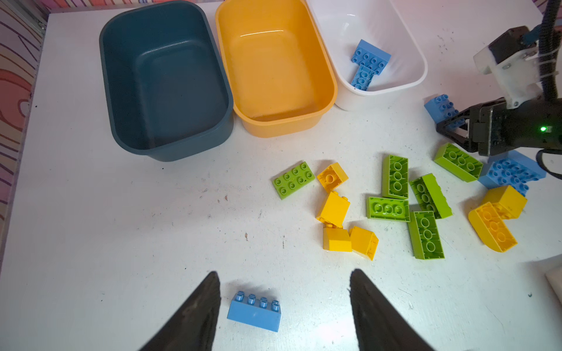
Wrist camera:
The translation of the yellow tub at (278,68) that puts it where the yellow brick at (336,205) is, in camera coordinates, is 3.4 inches right, 9.1 inches down and 3.8 inches back.
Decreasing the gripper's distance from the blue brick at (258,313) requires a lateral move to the left.
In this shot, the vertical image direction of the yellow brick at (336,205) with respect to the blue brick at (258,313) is up.
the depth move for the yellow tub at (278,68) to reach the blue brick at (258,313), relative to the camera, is closer
